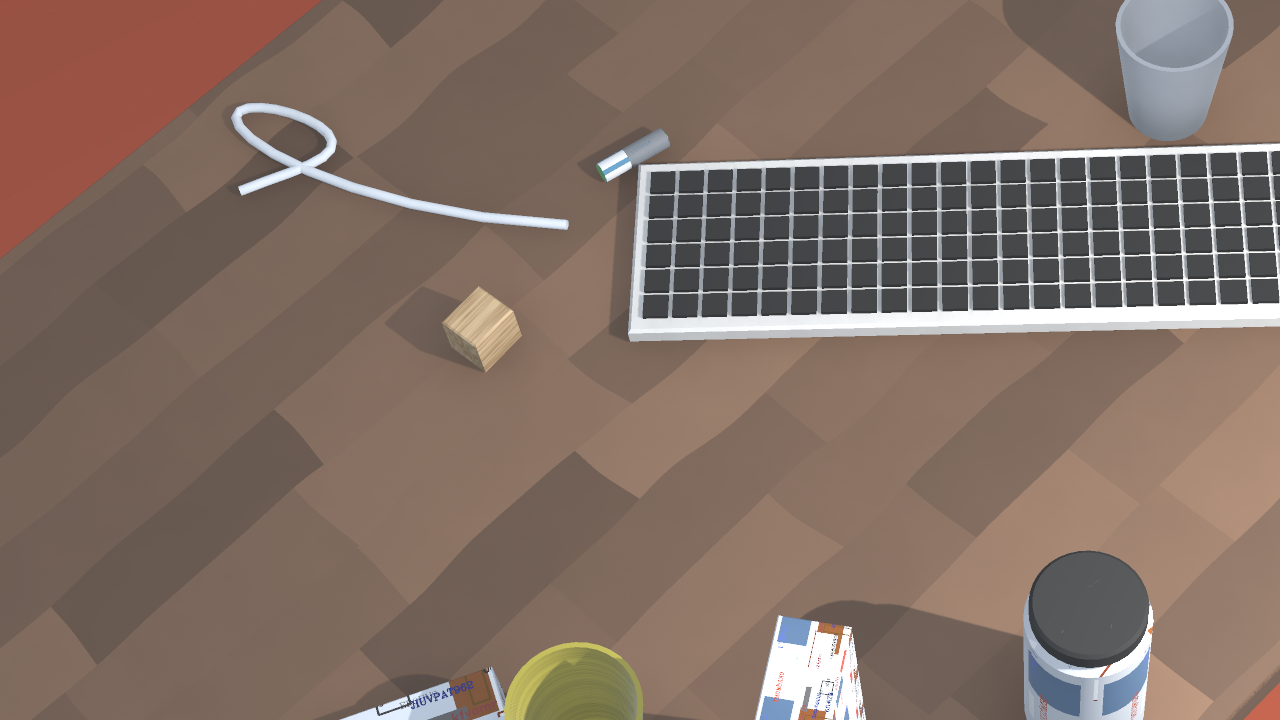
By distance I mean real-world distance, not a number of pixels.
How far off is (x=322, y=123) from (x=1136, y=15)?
55.3 centimetres

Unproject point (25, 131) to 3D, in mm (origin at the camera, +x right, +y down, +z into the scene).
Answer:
(-637, -237, 2572)

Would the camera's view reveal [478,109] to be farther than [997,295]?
Yes

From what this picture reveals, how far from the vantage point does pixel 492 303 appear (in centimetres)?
158.2

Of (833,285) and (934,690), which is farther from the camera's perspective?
(833,285)

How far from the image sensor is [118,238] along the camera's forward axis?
1.690m

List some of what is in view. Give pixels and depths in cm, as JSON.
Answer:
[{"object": "cup", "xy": [1172, 44], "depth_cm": 160.8}, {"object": "block", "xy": [482, 329], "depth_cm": 157.4}]

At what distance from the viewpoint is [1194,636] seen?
1442 mm

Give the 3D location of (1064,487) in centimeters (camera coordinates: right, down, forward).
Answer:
(25.7, 7.7, 150.0)

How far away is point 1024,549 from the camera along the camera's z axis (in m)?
1.484

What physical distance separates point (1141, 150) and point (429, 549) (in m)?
0.522

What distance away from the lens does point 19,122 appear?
2579mm

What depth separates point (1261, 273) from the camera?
60.46 inches

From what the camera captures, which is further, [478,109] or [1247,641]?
[478,109]

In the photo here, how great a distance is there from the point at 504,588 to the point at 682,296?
22.2cm

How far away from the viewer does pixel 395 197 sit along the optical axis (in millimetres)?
1667

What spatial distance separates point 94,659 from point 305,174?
14.43 inches

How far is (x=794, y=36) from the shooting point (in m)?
1.697
